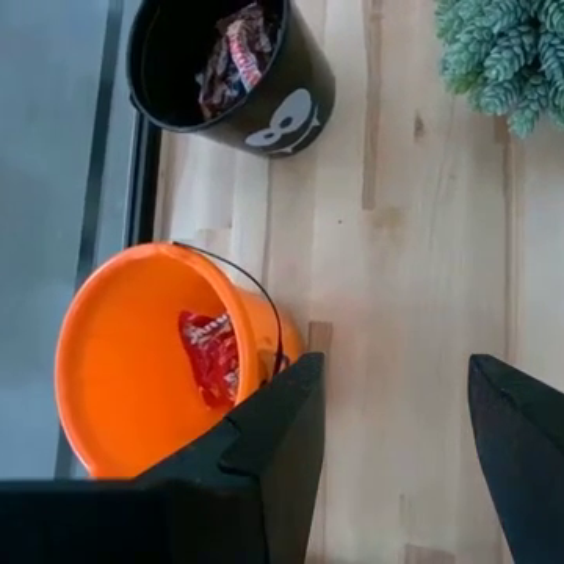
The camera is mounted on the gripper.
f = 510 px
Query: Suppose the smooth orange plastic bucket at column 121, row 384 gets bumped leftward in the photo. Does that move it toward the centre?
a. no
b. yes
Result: a.
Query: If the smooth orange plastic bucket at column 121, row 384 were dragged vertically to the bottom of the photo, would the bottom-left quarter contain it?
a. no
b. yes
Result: b.
